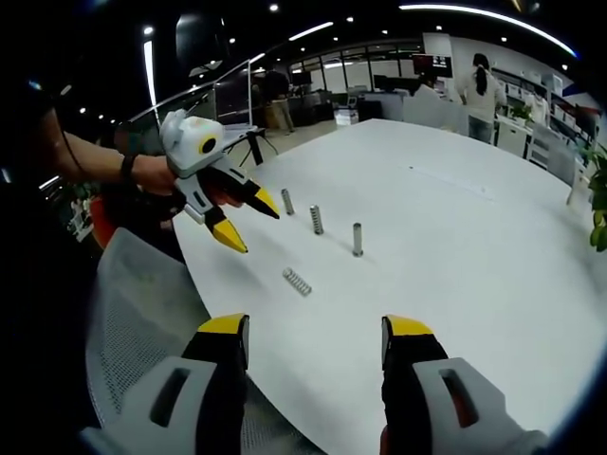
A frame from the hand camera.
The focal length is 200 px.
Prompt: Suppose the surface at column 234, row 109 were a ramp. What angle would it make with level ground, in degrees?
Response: 77

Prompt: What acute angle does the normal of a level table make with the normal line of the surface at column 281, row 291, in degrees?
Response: 0

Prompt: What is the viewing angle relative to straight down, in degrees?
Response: 52

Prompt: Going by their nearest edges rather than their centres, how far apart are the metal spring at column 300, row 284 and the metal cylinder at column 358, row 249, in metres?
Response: 0.08

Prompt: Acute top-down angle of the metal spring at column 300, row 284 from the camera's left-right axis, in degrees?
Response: 51

